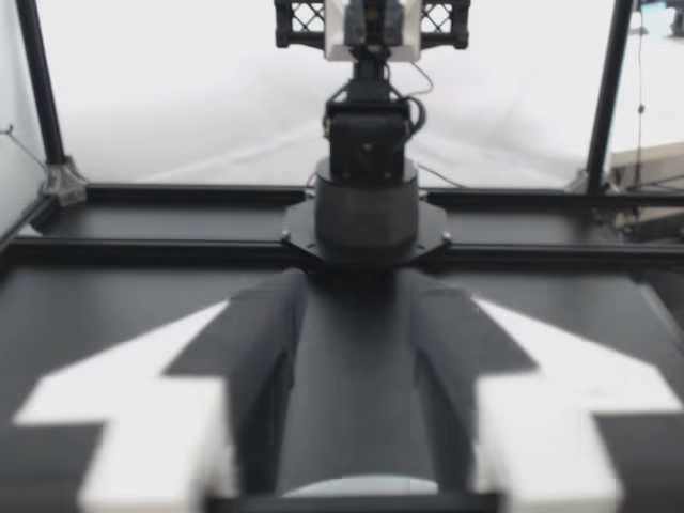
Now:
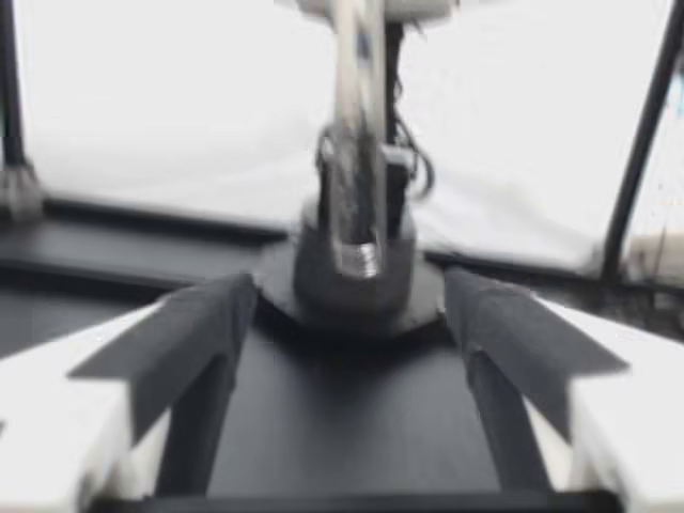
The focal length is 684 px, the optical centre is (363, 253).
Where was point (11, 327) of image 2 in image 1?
[85, 294]
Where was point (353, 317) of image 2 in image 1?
[371, 252]
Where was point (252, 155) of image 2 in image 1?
[262, 122]
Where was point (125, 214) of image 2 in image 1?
[158, 189]
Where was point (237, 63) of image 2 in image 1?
[238, 40]
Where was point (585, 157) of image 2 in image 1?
[563, 86]
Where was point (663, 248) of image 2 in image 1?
[640, 161]
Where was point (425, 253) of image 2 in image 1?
[429, 190]
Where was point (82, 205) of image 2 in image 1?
[120, 186]
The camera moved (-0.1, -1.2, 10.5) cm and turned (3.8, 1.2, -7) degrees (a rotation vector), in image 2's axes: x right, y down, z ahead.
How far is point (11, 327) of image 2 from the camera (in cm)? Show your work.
Match in image 1: (85, 294)
Lens distortion: small
With the camera's turn undone = (85, 294) rotated by (-3.8, -1.2, 7) degrees = (61, 305)
Shift in x = 61 - 11 = 50 px
Pixels from centre = 61 - 363 = -302 px
Depth = (focal length · move right - pixels from centre · move ahead) / shift = (684 · (-0.1) - (-302) · 10.5) / 50 = (-68.4 - (-3171)) / 50 = 3102.6 / 50 = 62.1 cm
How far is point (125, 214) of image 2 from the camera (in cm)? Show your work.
Match in image 1: (158, 189)
Lens distortion: small
With the camera's turn undone = (158, 189) rotated by (-3.8, -1.2, 7) degrees = (150, 209)
Shift in x = 150 - 125 = 25 px
Pixels from centre = 150 - 363 = -213 px
Depth = (focal length · move right - pixels from centre · move ahead) / shift = (684 · (-0.1) - (-213) · 10.5) / 25 = (-68.4 - (-2236.5)) / 25 = 2168.1 / 25 = 86.7 cm
